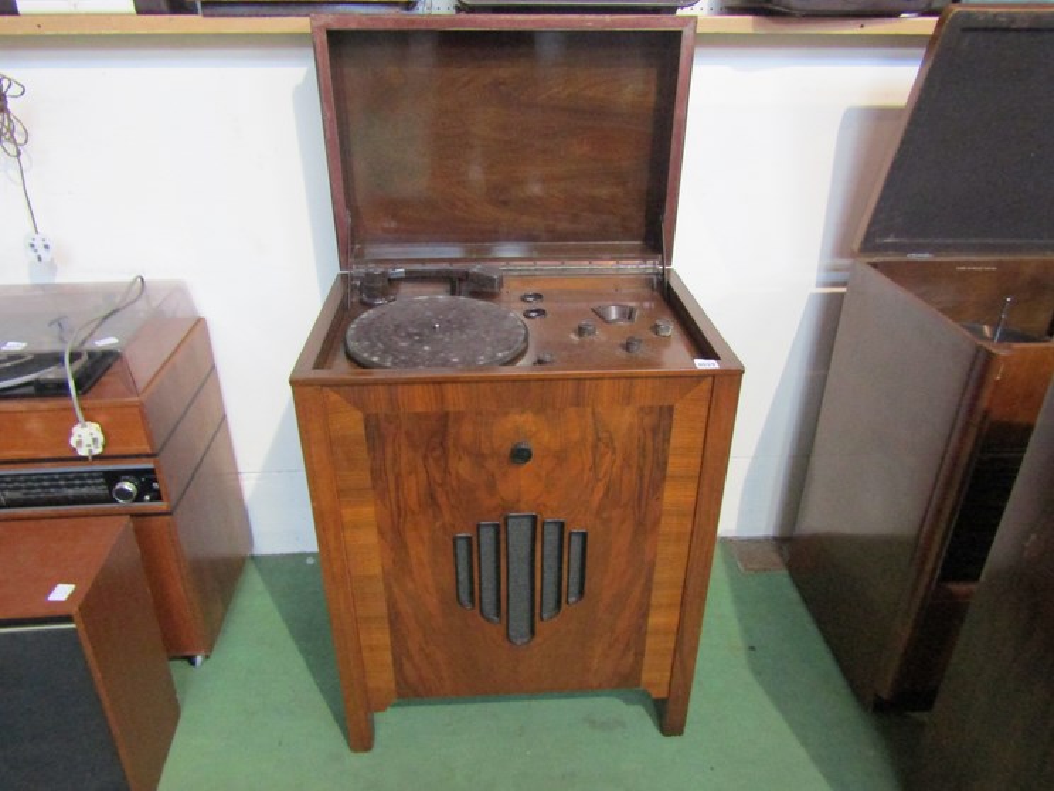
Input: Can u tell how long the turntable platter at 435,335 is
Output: about 0.9 ft
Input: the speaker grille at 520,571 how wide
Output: about 0.7 ft
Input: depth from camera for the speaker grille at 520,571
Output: about 4.7 ft
